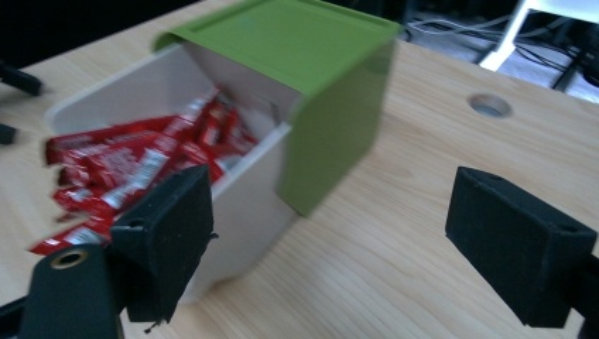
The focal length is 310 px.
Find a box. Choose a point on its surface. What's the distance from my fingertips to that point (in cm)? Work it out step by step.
Where the fingertips would meet: at (323, 187), depth ≈ 11.2 cm
Box: at (295, 54), depth ≈ 21.1 cm
Forward = object depth − fingertip depth = 21.1 − 11.2 = 9.9 cm
Right of the fingertips ≈ -1.1 cm
Down from the fingertips ≈ -8.5 cm
Total distance = √(forward² + right² + down²) = √(9.9² + (-1.1)² + (-8.5)²) = 13.1 cm
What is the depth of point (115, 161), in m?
0.205
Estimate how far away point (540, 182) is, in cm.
29.4
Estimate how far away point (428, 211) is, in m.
0.274
